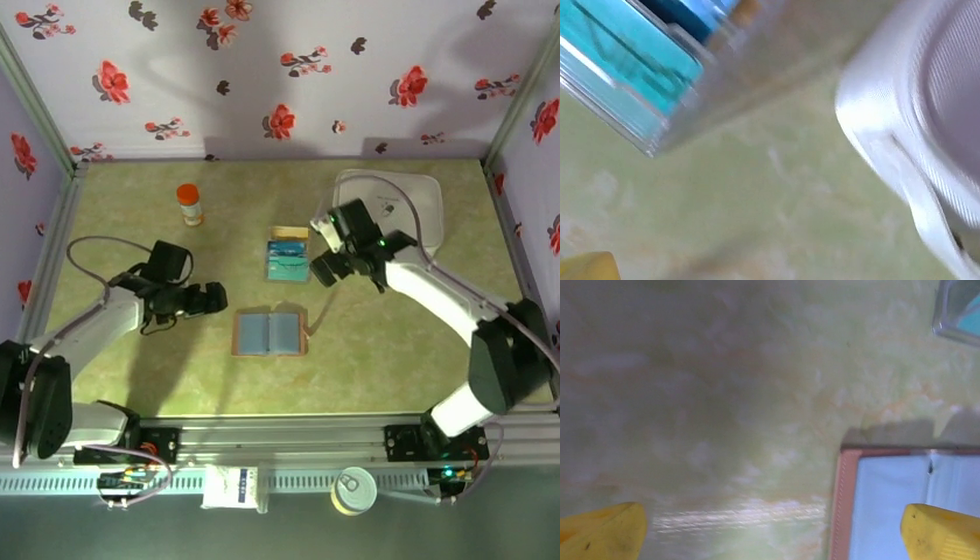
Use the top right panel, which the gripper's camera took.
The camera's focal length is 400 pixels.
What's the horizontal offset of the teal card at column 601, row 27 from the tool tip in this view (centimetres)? 9.6 to the left
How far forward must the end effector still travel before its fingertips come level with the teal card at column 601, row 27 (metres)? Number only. 0.110
